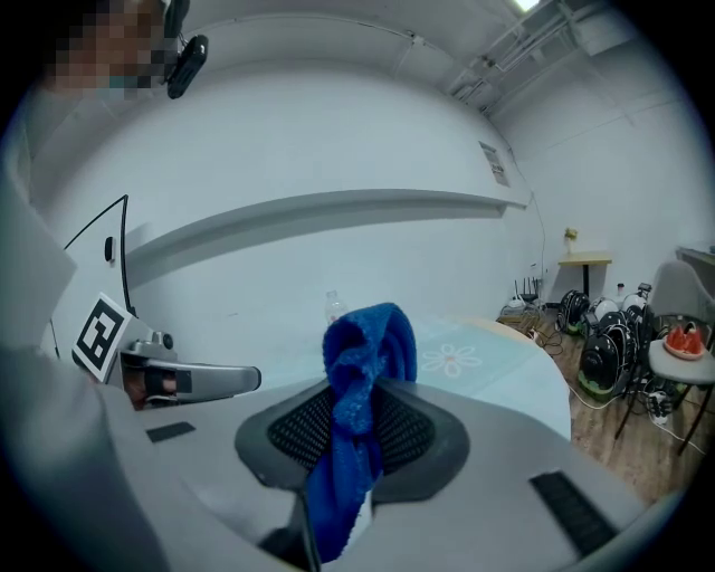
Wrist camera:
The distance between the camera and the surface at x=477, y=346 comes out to 0.395 metres.
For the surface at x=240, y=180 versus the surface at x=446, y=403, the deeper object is the surface at x=240, y=180.
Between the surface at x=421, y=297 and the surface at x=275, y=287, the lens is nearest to the surface at x=275, y=287.
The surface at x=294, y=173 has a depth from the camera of 0.735 metres.
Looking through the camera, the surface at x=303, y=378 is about 0.478 metres away.
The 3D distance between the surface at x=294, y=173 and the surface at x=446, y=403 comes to 0.996 metres.
